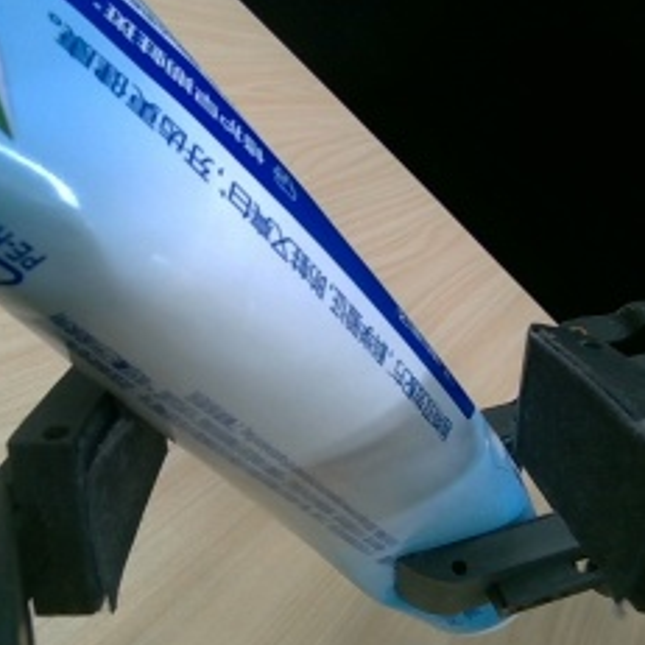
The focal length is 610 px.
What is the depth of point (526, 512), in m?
0.130
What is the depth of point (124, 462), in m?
0.082
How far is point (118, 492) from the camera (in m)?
0.080
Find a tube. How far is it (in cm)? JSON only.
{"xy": [15, 118], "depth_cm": 5.5}
